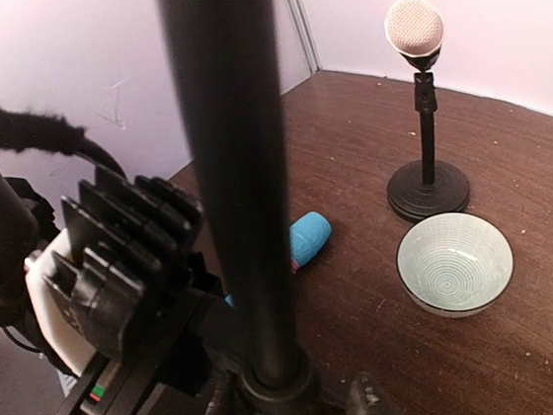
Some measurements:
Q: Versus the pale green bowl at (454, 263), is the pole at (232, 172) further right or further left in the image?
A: Left
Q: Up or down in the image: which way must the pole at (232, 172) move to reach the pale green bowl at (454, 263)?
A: Down
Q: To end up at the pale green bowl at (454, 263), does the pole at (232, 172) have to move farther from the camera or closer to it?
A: Farther
